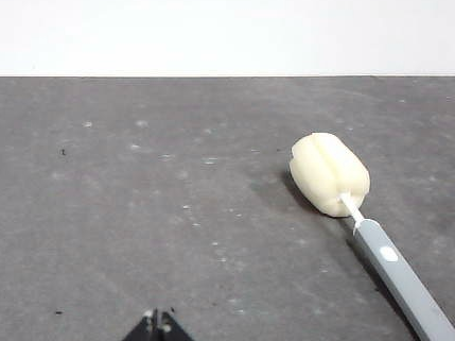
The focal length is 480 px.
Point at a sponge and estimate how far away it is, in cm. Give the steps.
Location: (327, 171)
Edge pixels: (296, 142), (359, 205)
Span in pixels = sqrt((359 - 296)^2 + (205 - 142)^2) = 89 px
Physical span ≈ 8.1 cm
Distance = focal length * physical span / span in pixels = 480 * 8.1 / 89 = 43.7 cm
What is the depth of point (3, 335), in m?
0.28
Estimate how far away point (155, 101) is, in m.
0.65
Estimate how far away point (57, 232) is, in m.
0.38
